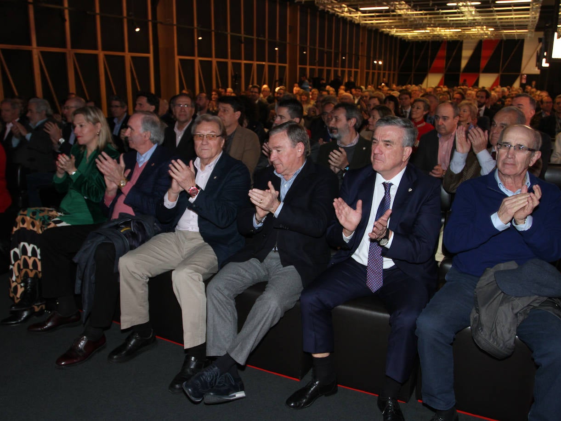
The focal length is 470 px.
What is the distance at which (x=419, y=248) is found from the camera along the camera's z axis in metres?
2.35

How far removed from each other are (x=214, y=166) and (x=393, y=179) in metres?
1.12

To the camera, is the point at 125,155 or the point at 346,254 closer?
the point at 346,254

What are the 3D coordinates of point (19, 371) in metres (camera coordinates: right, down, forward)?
(-1.50, 0.92, 2.65)

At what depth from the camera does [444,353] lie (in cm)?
214

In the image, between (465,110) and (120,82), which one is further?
(120,82)

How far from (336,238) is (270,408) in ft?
3.11

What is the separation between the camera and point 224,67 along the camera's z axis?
1341 centimetres

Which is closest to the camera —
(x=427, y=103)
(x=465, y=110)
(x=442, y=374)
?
(x=442, y=374)

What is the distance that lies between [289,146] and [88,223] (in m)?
1.67

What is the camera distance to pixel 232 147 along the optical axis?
180 inches

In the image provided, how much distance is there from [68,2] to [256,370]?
8.71 m

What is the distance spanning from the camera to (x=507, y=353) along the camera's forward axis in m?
2.08

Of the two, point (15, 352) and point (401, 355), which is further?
point (15, 352)

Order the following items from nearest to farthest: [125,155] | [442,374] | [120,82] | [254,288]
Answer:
[442,374]
[254,288]
[125,155]
[120,82]

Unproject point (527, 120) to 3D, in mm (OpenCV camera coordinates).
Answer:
(2163, -792, 4181)

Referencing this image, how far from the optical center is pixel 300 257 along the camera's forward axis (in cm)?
262

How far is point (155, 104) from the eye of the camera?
6.08 m

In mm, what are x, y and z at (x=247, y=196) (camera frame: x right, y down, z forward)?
(-210, -92, 2970)

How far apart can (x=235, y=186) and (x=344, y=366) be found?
1.24m

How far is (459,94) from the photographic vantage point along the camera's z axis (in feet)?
32.3

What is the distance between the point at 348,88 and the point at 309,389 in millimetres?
13623

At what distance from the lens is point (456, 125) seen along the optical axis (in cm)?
433
